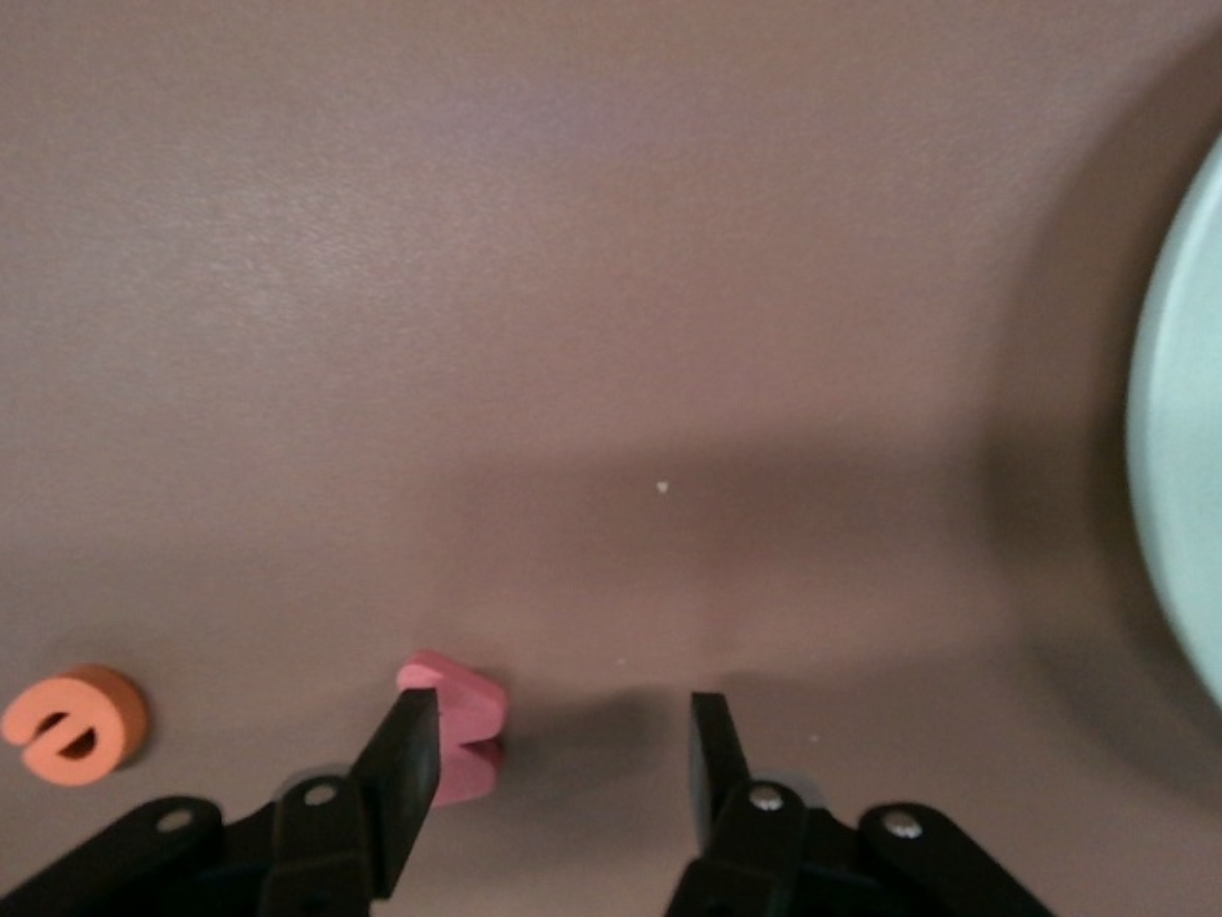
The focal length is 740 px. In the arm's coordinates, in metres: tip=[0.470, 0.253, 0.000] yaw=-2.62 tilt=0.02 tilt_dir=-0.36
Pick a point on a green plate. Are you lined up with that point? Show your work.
Green plate: pixel (1177, 358)
Spot straight below the gripper: (569, 717)
Error right in the image ≈ 0.122 m
Error up in the image ≈ 0.080 m
Image right, in the arm's axes = (cos(yaw), sin(yaw)) = (cos(-2.62), sin(-2.62)) = (-0.867, -0.498)
Image up, in the arm's axes = (-sin(yaw), cos(yaw)) = (0.498, -0.867)
Move = error right * image right + error up * image up = 0.122 * (-0.867, -0.498) + 0.080 * (0.498, -0.867) = (-0.066, -0.130) m
Goal = tip + move = (0.470, 0.253) + (-0.066, -0.130) = (0.404, 0.123) m
Length of the move = sqrt((-0.066)^2 + (-0.130)^2) = 0.146 m
Lined up (within 0.02 m)? 0.146 >= 0.02, so no
